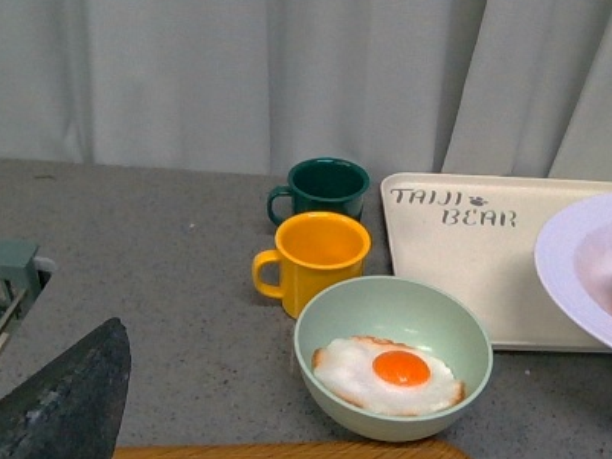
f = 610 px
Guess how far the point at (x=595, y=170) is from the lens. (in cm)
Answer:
67.8 cm.
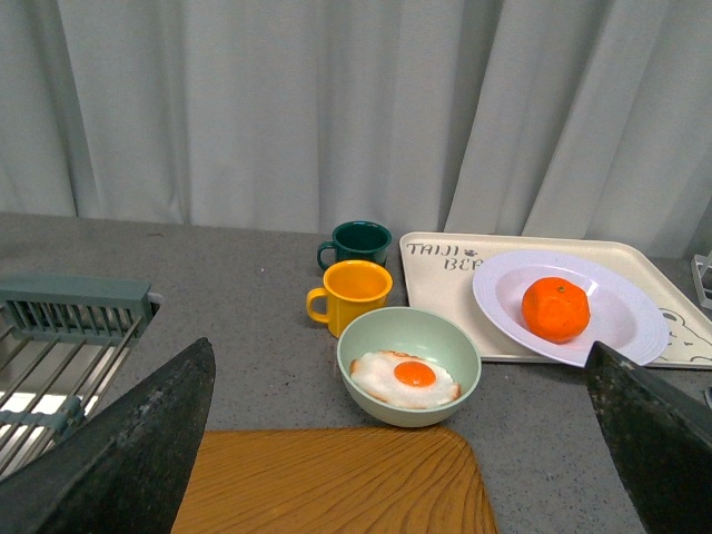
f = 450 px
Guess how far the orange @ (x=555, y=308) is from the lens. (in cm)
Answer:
49.2 cm.
